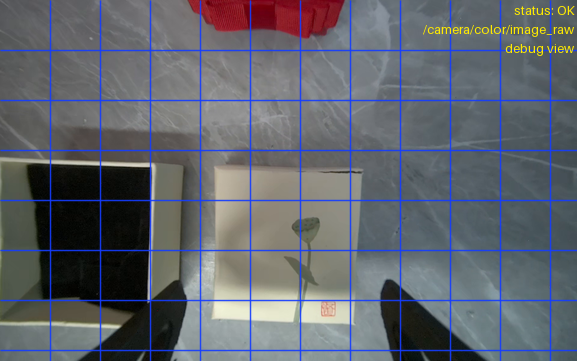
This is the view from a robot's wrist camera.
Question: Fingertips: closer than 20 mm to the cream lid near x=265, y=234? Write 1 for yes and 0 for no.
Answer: 0

